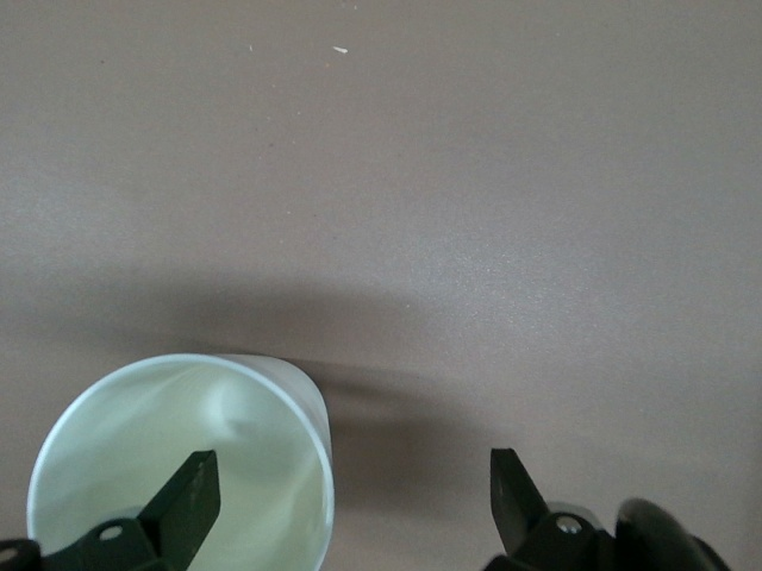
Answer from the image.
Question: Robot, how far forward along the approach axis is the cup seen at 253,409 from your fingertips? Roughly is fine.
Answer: 0.03 m

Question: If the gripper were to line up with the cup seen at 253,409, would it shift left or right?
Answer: left

